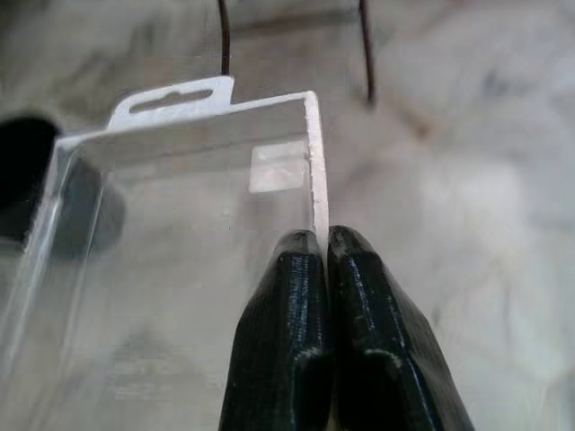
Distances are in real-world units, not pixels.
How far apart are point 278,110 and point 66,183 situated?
0.283ft

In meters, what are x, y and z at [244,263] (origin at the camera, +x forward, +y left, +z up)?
(0.139, 0.017, -0.020)

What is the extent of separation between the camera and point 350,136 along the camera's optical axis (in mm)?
944

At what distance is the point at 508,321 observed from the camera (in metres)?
0.706

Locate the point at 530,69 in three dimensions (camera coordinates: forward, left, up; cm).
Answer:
(93.9, -62.4, 36.9)

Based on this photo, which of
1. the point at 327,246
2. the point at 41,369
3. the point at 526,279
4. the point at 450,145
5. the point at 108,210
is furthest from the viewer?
the point at 450,145

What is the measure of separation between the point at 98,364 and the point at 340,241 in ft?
0.350

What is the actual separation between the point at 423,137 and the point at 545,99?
313 mm

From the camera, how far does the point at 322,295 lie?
0.213 ft

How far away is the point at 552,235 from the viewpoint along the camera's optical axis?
78.5cm

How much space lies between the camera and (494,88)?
0.933 metres

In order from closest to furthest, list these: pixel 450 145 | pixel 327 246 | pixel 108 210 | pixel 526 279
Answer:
1. pixel 327 246
2. pixel 108 210
3. pixel 526 279
4. pixel 450 145

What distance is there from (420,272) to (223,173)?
0.724m

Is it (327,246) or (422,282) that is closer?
(327,246)

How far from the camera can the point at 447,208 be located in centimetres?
82.7

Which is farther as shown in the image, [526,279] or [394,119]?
[394,119]

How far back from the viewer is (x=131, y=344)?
134mm

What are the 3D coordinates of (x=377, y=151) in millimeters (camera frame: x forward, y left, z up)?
(909, -219, 152)

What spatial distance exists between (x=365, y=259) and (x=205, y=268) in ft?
0.282

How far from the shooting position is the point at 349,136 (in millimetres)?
943

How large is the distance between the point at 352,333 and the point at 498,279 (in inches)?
32.66

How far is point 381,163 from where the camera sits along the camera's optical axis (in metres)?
0.892

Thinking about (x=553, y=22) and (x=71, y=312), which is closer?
(x=71, y=312)
